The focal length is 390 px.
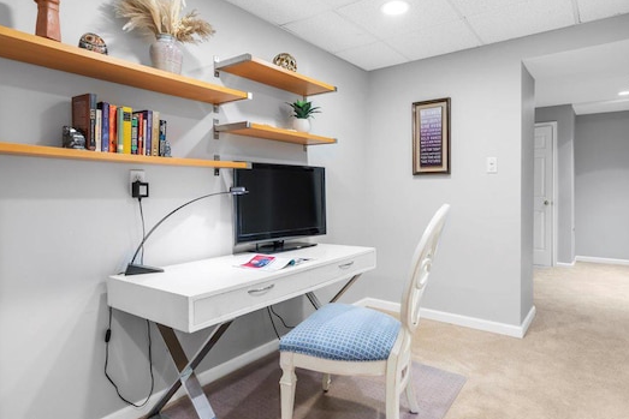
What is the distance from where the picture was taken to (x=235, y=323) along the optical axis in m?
2.48

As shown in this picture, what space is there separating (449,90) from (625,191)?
4138mm

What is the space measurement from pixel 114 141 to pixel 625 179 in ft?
21.6

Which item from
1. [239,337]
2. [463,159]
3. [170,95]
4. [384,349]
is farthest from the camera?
[463,159]

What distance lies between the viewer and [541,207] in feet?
17.8

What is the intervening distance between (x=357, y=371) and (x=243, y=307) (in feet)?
1.78

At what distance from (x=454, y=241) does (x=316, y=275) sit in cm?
165

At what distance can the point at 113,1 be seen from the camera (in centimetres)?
184

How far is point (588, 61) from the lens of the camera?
2.87m

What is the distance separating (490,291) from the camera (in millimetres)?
3077

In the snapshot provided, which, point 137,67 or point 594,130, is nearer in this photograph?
point 137,67

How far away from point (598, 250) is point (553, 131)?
1970mm

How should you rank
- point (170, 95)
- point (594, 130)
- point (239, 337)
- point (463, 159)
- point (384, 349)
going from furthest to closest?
point (594, 130) > point (463, 159) > point (239, 337) > point (170, 95) > point (384, 349)

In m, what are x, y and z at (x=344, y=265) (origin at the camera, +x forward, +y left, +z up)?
(2.31, -0.18, -0.33)

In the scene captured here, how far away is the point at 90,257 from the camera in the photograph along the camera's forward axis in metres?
1.80

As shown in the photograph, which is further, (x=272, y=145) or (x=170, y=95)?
(x=272, y=145)

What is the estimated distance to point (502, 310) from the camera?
9.91 feet

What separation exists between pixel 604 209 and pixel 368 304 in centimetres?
436

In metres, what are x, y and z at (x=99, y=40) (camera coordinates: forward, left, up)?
(1.64, 0.89, 0.71)

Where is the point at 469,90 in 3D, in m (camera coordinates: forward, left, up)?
(3.10, -1.28, 0.98)

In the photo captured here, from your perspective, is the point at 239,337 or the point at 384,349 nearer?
the point at 384,349

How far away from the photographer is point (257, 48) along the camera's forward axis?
2.59 metres

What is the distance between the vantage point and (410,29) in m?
2.71
